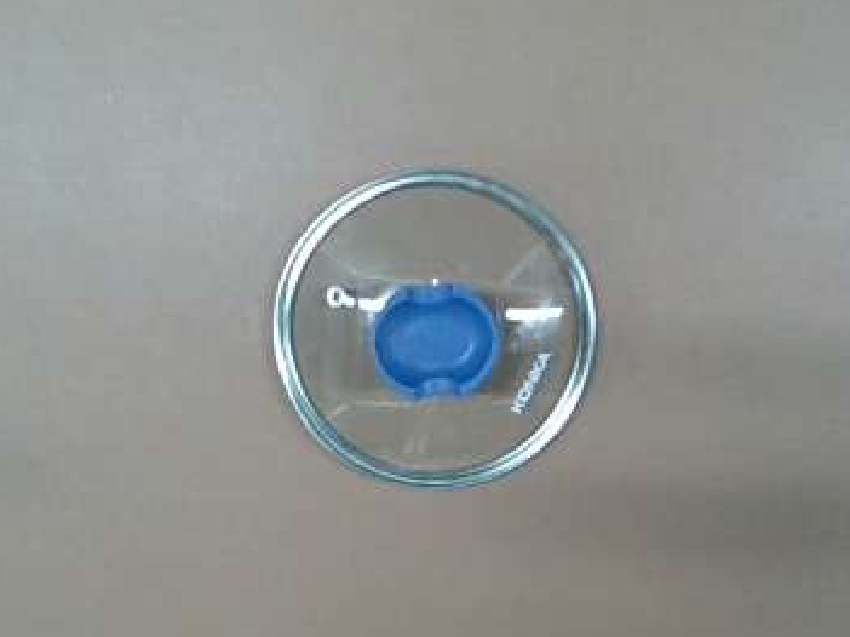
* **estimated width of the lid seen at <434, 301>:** 6.8 inches.
